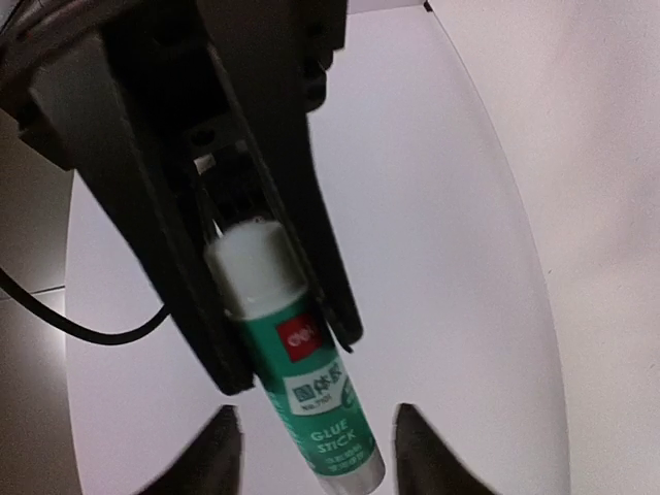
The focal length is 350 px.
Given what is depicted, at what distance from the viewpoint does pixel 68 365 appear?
57.7cm

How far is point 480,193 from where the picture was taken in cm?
53.9

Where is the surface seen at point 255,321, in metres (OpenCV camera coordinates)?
(-0.012, 0.015, 0.064)

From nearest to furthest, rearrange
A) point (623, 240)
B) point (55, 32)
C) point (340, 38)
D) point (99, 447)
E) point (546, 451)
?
point (55, 32)
point (340, 38)
point (623, 240)
point (546, 451)
point (99, 447)

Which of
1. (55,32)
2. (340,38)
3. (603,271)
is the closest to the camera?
(55,32)

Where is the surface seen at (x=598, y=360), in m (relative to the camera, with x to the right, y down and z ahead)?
(0.329, 0.141, 0.308)

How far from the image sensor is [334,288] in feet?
0.220

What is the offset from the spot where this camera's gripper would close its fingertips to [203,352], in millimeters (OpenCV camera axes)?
(-23, -31, -29)

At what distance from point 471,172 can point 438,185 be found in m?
0.065

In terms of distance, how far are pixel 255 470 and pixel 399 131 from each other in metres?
0.627

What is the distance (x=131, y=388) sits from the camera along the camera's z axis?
0.548 meters

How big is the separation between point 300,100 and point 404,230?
0.504m

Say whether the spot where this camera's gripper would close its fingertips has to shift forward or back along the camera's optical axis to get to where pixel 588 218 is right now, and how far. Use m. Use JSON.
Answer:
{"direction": "forward", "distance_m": 0.219}

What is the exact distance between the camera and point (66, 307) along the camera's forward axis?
60.6 centimetres

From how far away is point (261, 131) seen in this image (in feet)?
0.197

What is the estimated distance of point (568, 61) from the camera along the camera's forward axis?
0.272 meters

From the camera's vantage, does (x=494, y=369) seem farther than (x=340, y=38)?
Yes

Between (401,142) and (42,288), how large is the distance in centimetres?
131.7

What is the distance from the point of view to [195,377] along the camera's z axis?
21.02 inches

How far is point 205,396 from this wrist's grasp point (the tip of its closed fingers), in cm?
51.1

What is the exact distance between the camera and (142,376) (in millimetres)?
549

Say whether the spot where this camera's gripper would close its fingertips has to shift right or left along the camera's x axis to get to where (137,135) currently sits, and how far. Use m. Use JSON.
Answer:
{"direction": "left", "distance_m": 0.033}

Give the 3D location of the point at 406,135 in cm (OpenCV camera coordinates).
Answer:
(15.4, -18.8, 59.5)

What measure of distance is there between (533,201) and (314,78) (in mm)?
453

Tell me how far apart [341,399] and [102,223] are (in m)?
0.739

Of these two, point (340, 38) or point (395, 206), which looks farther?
point (395, 206)

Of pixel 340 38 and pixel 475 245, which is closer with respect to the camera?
pixel 340 38
